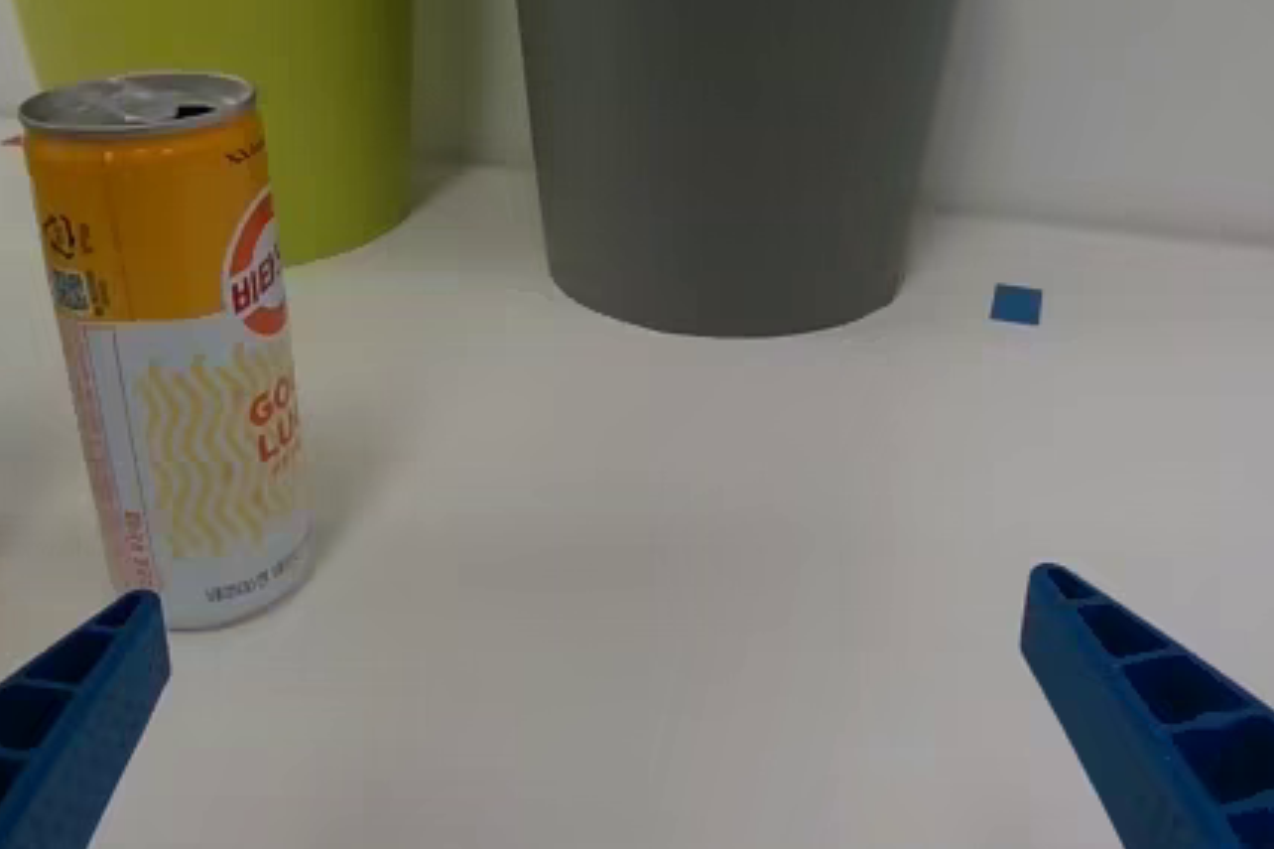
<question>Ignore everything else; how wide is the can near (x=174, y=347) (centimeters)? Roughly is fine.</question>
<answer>5 centimeters</answer>
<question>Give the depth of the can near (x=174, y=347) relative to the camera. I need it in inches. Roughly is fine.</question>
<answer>10 inches</answer>
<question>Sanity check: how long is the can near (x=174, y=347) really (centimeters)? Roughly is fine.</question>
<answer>14 centimeters</answer>
